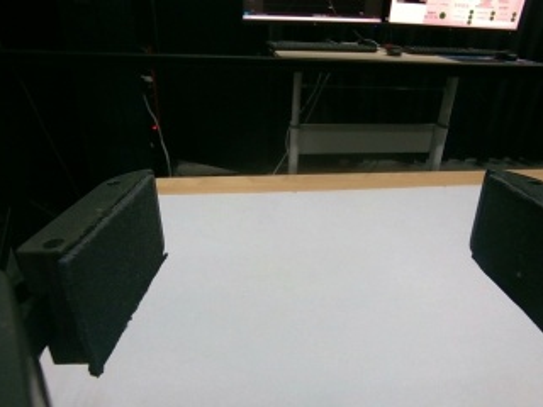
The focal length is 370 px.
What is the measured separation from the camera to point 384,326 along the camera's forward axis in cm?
25.2

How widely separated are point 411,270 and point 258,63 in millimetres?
888

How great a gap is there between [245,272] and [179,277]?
2.07 inches

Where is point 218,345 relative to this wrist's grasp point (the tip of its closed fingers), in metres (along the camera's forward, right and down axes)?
(0.122, -0.050, 0.083)

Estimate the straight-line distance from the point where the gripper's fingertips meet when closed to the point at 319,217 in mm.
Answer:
281

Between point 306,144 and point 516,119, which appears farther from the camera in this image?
point 516,119

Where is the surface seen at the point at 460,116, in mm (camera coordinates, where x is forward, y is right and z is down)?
(2294, 1215, -561)

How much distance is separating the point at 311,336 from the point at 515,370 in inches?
5.03

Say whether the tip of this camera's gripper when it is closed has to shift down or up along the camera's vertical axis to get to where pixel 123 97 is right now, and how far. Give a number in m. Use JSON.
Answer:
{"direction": "up", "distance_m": 0.395}

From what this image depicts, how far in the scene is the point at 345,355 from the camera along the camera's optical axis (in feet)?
0.75

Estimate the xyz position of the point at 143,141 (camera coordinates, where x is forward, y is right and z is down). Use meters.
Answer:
(1.509, -0.516, -0.251)

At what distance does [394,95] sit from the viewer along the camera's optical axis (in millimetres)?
2202

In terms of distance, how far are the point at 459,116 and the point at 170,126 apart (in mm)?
1786

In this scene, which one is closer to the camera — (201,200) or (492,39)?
(201,200)

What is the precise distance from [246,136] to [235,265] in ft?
6.09

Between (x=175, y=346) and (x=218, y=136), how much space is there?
1962mm

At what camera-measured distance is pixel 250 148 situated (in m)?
2.15

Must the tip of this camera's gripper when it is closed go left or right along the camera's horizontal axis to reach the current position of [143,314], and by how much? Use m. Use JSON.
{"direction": "left", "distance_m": 0.104}

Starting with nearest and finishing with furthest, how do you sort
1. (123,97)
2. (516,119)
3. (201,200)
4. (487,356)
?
(487,356) → (201,200) → (123,97) → (516,119)

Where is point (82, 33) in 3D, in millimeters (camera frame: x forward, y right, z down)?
(1159, -586, -529)

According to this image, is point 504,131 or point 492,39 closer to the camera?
point 492,39

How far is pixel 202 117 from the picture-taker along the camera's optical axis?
207.9 cm

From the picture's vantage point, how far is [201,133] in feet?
6.96

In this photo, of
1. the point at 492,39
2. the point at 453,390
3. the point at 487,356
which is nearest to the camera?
the point at 453,390

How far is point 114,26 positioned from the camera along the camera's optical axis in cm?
124.3

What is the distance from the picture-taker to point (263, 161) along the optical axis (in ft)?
7.15

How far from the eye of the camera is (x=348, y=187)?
1.612 ft
